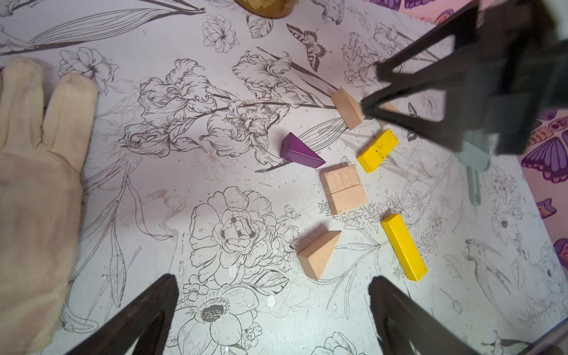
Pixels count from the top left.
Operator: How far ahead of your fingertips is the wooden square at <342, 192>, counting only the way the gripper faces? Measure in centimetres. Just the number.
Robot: 19
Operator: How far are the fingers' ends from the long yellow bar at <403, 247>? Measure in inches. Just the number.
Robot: 11
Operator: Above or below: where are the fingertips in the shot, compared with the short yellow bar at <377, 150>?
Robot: below
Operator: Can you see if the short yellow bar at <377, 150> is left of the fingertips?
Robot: nope
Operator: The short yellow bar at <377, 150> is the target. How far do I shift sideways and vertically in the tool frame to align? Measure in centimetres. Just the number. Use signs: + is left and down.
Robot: (-17, 3)
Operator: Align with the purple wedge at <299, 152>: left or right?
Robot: right
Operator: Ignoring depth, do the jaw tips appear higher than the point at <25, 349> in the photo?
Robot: yep
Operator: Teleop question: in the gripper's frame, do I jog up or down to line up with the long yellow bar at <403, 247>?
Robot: down
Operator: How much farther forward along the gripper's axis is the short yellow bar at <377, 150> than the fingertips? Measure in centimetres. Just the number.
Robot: 25
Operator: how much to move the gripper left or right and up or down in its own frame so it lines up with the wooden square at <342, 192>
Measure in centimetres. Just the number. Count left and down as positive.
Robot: (-10, 7)
